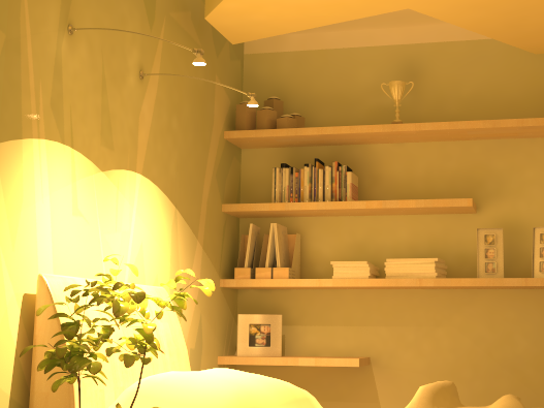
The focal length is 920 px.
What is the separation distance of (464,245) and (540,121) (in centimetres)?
78

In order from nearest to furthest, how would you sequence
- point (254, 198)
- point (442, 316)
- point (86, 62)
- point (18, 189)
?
1. point (18, 189)
2. point (86, 62)
3. point (442, 316)
4. point (254, 198)

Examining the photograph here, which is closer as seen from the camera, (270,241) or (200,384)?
(200,384)

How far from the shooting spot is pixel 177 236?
4.33 m

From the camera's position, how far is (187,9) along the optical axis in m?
4.50

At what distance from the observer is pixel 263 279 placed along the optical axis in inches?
190

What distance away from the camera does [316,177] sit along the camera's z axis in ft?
16.0

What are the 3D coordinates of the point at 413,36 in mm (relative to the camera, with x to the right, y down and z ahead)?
(793, -938, 5068)

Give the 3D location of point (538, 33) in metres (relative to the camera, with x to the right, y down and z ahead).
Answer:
(1.30, -0.83, 4.38)

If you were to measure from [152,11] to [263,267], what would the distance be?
158cm

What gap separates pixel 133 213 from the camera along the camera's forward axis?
3.88 meters

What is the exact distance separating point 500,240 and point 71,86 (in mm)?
2357

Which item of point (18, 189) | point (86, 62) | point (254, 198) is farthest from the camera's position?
point (254, 198)

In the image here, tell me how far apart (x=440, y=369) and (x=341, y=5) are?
198 centimetres

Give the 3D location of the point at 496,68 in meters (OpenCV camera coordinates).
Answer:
(1.22, -0.74, 4.91)

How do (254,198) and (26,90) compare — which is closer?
(26,90)

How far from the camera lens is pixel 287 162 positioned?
518 centimetres

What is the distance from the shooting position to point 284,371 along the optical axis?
16.5 ft

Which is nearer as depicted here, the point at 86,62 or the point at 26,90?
the point at 26,90

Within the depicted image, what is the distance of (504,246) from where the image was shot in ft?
15.7

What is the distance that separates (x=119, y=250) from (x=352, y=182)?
1529mm

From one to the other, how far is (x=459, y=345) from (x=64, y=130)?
247 cm

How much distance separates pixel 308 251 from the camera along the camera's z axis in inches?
200
